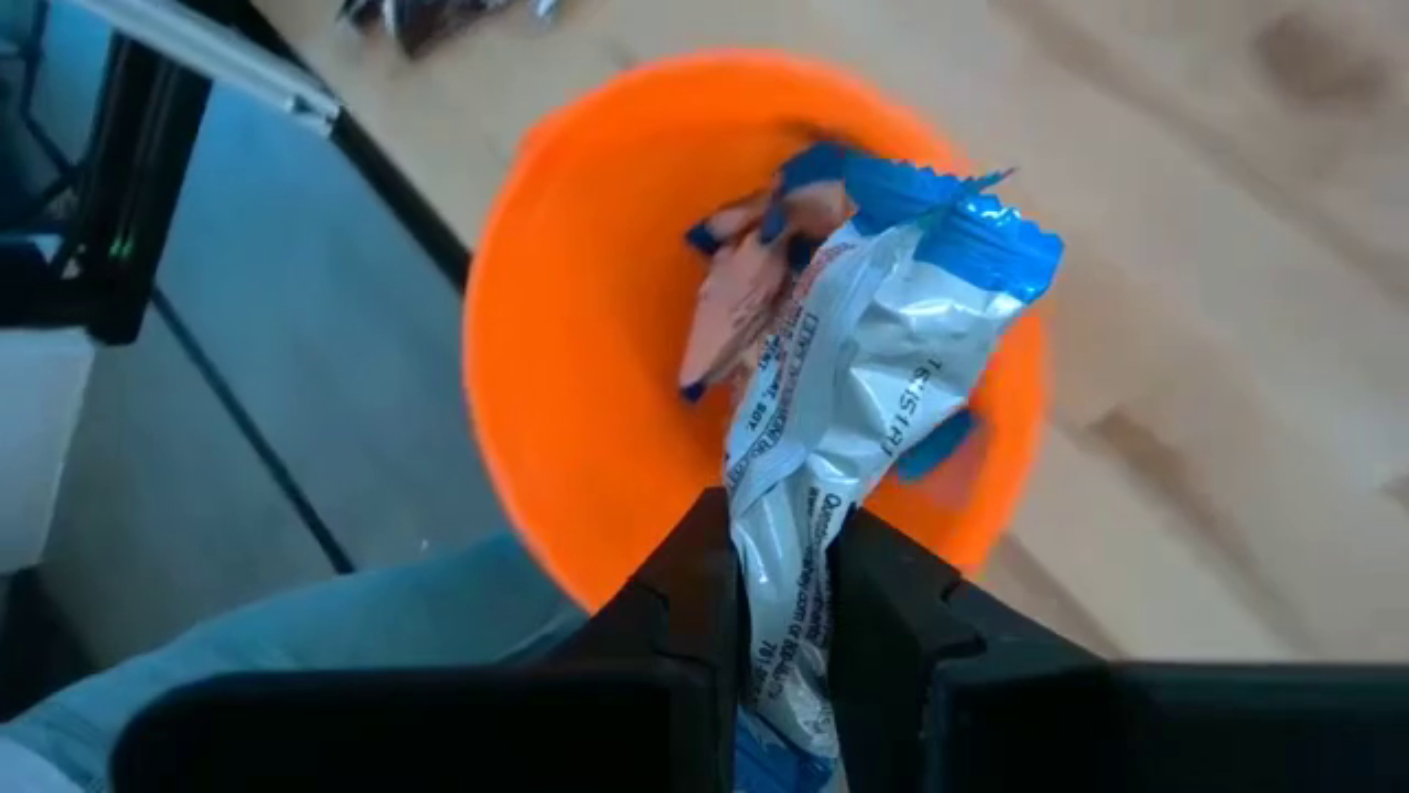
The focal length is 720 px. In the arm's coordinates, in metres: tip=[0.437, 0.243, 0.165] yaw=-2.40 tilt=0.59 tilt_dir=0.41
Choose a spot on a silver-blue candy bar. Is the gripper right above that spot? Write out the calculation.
Silver-blue candy bar: at (883, 377)
Where the gripper would land: (999, 383)
Error right in the image ≈ 0.019 m (as if seen from straight overhead; perspective puts the point's pixel left of the landing spot)
Error up in the image ≈ 0.025 m
Image right, in the arm's axes = (cos(yaw), sin(yaw)) = (cos(-2.40), sin(-2.40)) = (-0.737, -0.675)
Image up, in the arm's axes = (-sin(yaw), cos(yaw)) = (0.675, -0.737)
Move = error right * image right + error up * image up = 0.019 * (-0.737, -0.675) + 0.025 * (0.675, -0.737) = (0.003, -0.031) m
Goal = tip + move = (0.437, 0.243) + (0.003, -0.031) = (0.440, 0.212) m
Distance to move = sqrt(0.003^2 + (-0.031)^2) = 0.031 m
Lined up (within 0.02 m)? 0.031 >= 0.02, so no
